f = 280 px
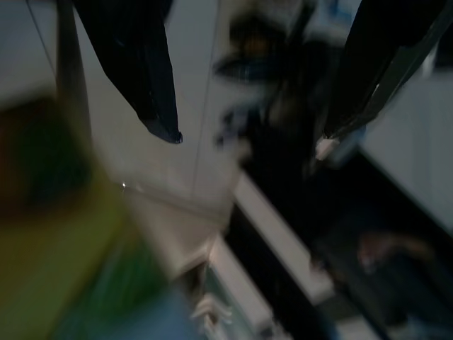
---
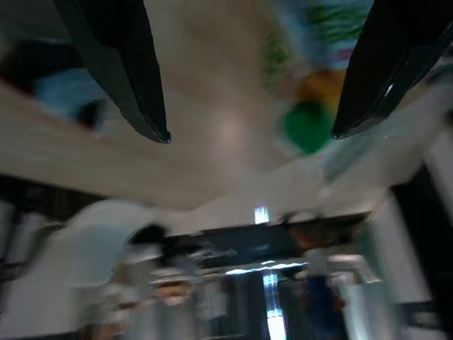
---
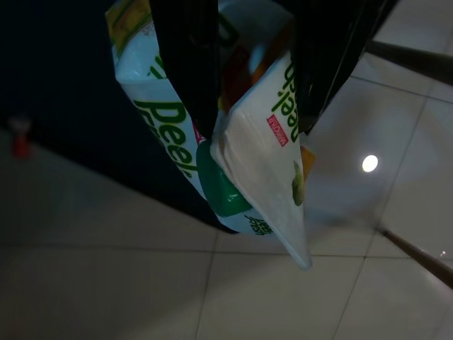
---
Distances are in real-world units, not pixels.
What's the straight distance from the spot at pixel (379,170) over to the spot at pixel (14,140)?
100.9 cm.
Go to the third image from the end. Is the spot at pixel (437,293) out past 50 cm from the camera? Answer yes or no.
Yes.
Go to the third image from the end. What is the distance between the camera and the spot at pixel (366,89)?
7.9 cm.
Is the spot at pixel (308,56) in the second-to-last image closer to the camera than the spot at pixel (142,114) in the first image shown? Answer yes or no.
No.
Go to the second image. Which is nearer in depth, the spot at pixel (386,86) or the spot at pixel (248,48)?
The spot at pixel (386,86).
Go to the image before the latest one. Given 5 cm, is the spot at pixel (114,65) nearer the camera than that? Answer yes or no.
No.
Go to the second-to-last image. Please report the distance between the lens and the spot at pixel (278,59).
37.5 cm.
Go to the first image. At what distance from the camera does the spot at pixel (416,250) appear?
88.3 cm.
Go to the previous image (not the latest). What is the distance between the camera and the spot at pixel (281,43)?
35.3 cm.
